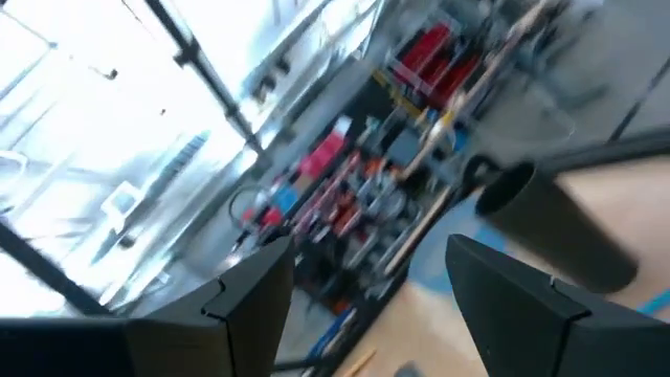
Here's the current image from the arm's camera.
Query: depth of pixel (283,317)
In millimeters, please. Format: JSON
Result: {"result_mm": 91}
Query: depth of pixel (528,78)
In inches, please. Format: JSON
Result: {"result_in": 111}
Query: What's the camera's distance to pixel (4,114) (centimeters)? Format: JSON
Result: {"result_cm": 220}
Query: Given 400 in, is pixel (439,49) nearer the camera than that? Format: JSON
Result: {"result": true}
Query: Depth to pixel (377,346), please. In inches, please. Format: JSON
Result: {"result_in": 25}
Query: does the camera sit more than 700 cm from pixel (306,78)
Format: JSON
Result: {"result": false}
